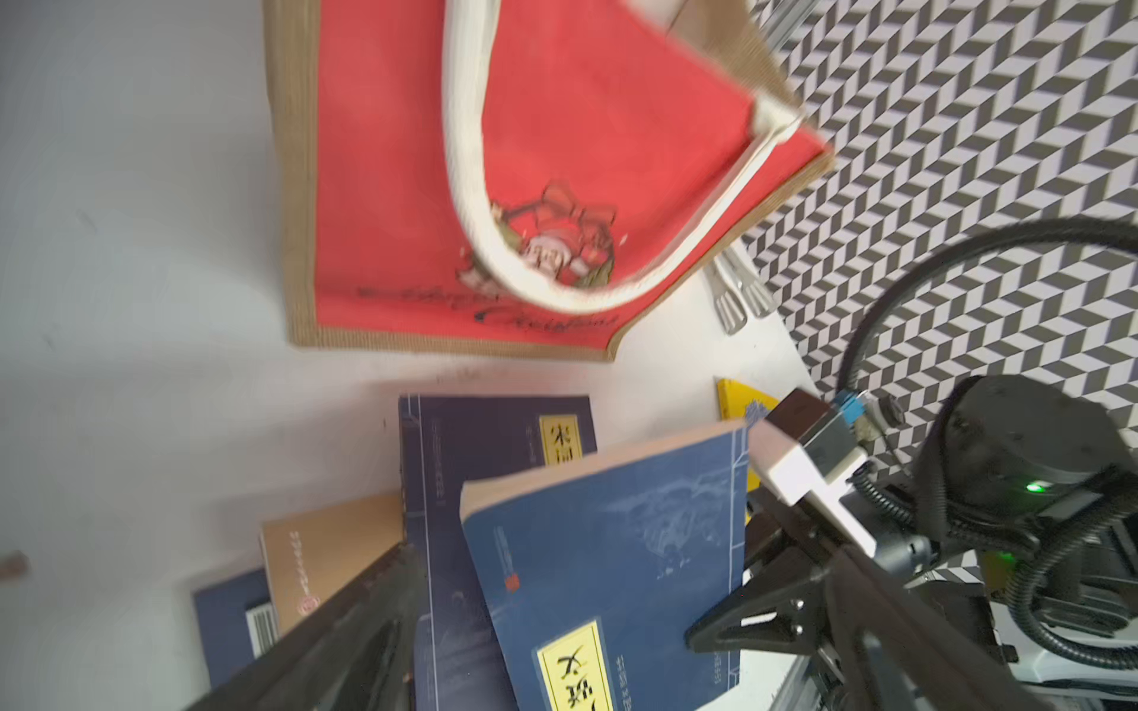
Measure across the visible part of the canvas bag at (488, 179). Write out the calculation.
Real size ≈ 27.2 cm
Edge pixels: (283, 179), (808, 179)
Apparent size = 808 − 283 = 525 px
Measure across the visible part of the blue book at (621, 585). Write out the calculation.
Real size ≈ 13.5 cm
Edge pixels: (491, 617), (742, 557)
Apparent size = √((742 − 491)² + (617 − 557)²) = 258 px
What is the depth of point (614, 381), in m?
0.414
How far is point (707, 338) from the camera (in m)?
0.562
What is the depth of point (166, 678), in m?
0.177
